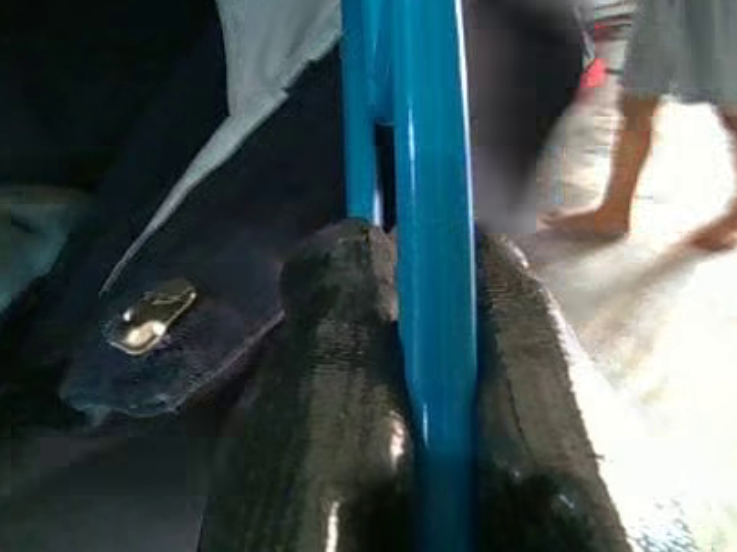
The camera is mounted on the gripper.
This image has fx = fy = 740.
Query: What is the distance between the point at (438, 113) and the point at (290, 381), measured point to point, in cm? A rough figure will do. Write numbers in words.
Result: Three centimetres.
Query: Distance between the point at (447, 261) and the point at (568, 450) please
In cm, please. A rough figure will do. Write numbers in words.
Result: Two centimetres.
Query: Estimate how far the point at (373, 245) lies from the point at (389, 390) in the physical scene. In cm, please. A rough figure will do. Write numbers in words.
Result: Two centimetres.
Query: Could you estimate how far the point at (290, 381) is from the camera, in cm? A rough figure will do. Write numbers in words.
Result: Six centimetres.
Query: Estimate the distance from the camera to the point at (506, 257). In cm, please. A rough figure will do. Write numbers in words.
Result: Eight centimetres.
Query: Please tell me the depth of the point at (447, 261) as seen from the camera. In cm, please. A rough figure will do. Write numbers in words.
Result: Seven centimetres.
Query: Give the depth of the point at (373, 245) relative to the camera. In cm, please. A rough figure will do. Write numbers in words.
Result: Eight centimetres.
